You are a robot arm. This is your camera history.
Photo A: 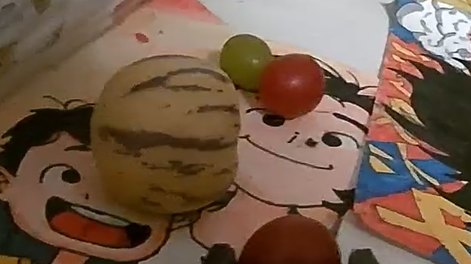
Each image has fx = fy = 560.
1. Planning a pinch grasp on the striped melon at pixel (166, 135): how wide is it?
1.8 inches.
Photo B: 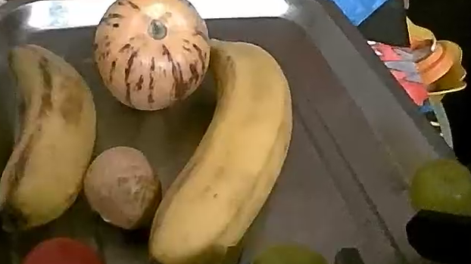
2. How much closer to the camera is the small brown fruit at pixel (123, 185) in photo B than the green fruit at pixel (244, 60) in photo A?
2.8 inches.
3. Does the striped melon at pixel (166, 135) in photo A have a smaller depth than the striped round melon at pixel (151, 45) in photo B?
Yes.
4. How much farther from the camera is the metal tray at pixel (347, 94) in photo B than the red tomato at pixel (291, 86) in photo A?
1.7 inches.
